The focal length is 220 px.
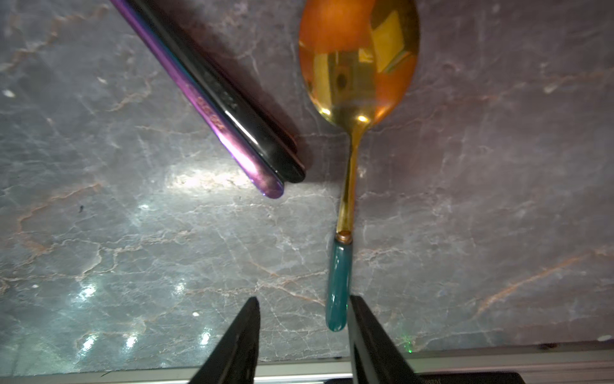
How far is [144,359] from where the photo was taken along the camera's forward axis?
0.635 feet

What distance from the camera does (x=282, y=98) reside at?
87 mm

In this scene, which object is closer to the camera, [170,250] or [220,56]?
[220,56]

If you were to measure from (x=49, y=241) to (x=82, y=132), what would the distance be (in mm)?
78

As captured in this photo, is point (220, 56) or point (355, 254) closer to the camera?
point (220, 56)

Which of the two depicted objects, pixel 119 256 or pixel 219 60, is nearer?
pixel 219 60

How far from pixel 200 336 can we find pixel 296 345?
0.264 ft

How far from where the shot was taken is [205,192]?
10.8cm

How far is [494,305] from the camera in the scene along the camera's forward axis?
16.2 cm

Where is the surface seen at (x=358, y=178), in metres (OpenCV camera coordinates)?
(0.027, -0.004, 0.106)

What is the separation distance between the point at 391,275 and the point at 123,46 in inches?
6.78

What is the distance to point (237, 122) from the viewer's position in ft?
0.277

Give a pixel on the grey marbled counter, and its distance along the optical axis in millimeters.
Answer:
(132, 249), 126 millimeters

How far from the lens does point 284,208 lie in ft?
0.374

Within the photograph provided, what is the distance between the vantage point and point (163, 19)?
7.1 centimetres

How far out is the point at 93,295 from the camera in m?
0.147

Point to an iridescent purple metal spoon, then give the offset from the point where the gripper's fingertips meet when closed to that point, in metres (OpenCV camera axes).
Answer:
(212, 109), offset (-0.036, -0.079, -0.011)

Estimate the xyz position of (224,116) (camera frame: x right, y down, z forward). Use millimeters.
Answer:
(-31, -26, 85)

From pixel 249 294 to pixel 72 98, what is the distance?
132 millimetres
